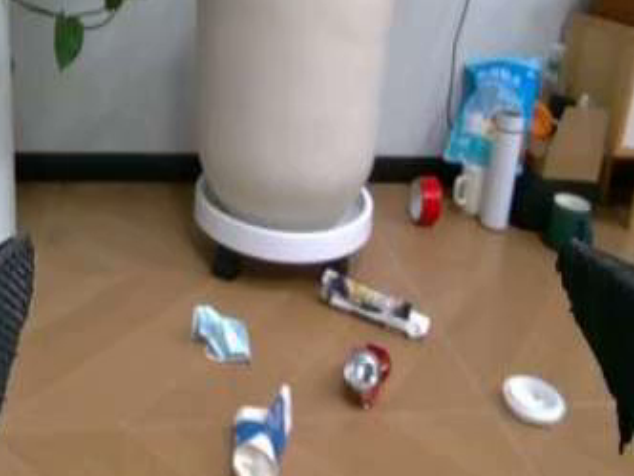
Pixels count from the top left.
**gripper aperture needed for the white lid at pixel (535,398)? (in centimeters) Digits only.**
10.0

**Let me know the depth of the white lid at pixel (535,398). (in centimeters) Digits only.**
99.7

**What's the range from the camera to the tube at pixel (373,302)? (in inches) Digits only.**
45.9

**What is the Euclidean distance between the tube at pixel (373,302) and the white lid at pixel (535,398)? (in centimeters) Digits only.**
30.3

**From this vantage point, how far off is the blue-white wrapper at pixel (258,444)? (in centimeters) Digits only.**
82.4

